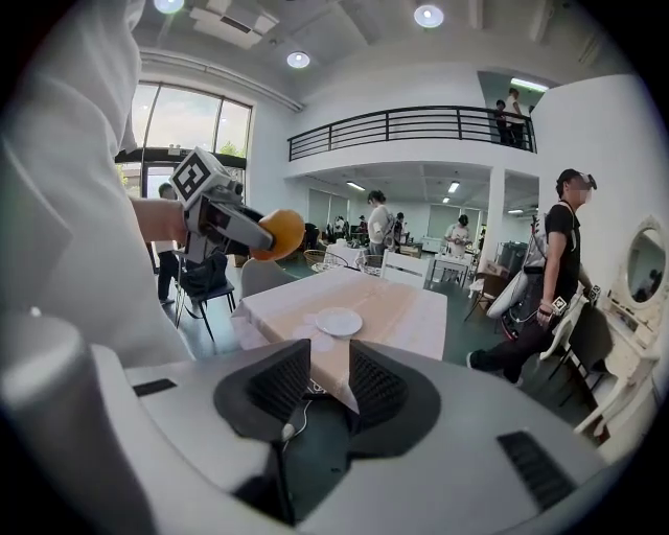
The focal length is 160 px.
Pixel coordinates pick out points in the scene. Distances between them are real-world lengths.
(1) Can you measure the point at (296, 299) to the point at (466, 263)?
Solution: 3.44 m
(2) Which is further into the scene, the point at (220, 348) or the point at (349, 286)?
Solution: the point at (220, 348)
(3) Find out if the point at (421, 186) is farther than 2 m from the camera
Solution: yes
(4) Which one is farther, camera-wise: the point at (296, 299) or the point at (466, 263)?
Solution: the point at (466, 263)
(5) Does the point at (462, 229) sit beyond the 6 m mark from the camera?
Solution: no
